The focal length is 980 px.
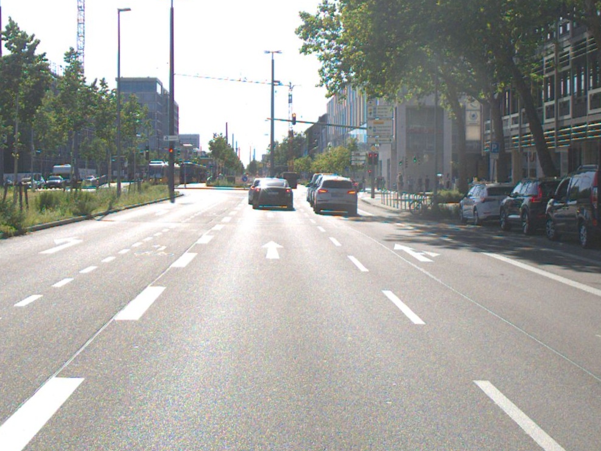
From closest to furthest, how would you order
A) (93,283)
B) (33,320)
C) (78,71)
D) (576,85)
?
(33,320)
(93,283)
(78,71)
(576,85)

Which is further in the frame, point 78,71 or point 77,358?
point 78,71

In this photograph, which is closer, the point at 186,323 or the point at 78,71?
the point at 186,323

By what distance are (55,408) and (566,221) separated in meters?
20.1

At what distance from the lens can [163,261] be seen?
16.7 m

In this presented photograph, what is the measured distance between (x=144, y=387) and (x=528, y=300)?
6.80m

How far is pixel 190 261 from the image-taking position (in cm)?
1681

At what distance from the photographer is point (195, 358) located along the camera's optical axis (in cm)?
819

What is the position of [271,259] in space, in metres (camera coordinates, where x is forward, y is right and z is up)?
(17.51, -0.52, -0.57)

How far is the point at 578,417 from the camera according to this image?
21.0 feet

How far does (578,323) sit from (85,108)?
102ft

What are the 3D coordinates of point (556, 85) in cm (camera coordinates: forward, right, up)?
(5386, 1405, 730)

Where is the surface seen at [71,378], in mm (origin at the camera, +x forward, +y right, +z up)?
(7220, -1673, -1061)

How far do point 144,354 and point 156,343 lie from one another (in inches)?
17.0

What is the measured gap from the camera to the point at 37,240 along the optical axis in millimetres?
20930

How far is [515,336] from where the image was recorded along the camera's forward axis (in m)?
9.61

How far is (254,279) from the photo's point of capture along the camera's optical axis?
14277mm

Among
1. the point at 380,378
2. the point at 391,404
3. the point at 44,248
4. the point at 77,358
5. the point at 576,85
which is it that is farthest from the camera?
the point at 576,85

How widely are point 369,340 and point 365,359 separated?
3.25 feet

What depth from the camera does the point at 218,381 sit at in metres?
7.24

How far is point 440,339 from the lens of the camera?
9359mm

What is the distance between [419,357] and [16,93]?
77.6 feet

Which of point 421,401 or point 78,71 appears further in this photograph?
point 78,71
